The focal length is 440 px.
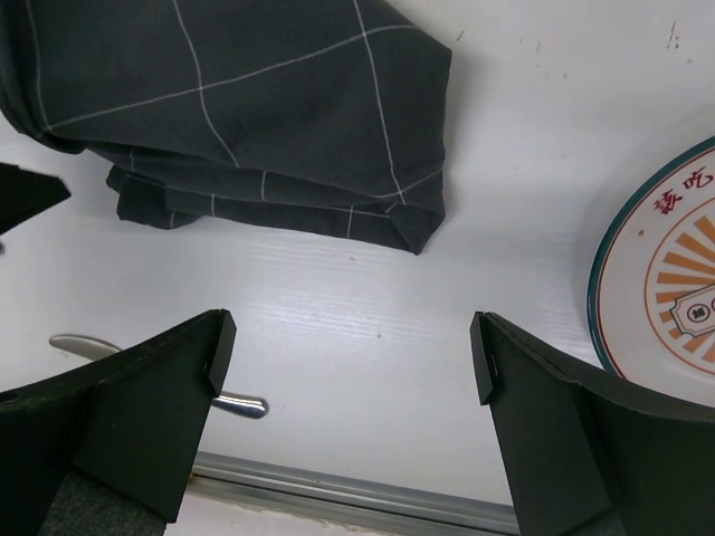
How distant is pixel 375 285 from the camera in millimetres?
322

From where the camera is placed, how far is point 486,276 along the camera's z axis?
0.991 feet

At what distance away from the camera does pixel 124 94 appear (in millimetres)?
254

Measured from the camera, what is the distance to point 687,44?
242 millimetres

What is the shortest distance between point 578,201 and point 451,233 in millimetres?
82

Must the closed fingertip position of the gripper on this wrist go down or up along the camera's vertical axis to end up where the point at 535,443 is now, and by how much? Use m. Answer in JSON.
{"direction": "down", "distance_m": 0.022}

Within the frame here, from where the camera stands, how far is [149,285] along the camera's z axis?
0.37 metres

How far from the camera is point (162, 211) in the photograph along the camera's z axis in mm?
320

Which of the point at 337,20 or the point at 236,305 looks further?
the point at 236,305

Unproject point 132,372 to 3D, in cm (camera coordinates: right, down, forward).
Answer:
(-5.0, 2.3, 9.2)

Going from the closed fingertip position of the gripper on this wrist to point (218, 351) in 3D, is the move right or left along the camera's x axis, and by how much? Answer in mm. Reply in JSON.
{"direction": "left", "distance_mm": 43}

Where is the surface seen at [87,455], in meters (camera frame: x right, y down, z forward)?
(-0.050, 0.034, 0.078)

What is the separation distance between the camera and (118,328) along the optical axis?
0.39 metres

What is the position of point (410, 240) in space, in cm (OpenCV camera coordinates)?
(2.9, -1.6, 29.8)

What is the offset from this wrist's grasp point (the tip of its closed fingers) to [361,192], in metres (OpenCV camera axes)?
(0.002, -0.062, 0.111)

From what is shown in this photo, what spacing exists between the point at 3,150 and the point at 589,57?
0.45 metres

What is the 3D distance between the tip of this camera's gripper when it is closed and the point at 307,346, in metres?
0.21

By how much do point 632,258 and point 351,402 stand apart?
0.23m

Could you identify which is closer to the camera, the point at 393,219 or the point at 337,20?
the point at 337,20

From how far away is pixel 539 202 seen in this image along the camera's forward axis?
11.08 inches

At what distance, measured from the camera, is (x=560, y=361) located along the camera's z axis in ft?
0.32

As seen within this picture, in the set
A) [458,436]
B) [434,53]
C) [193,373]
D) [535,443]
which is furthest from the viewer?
[458,436]

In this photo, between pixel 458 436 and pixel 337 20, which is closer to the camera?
pixel 337 20

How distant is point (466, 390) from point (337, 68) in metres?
0.24

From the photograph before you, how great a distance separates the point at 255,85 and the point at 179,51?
51mm

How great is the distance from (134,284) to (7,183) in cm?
15.7

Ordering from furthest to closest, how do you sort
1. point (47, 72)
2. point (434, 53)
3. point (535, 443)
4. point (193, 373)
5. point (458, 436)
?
point (458, 436) > point (47, 72) > point (434, 53) > point (193, 373) > point (535, 443)
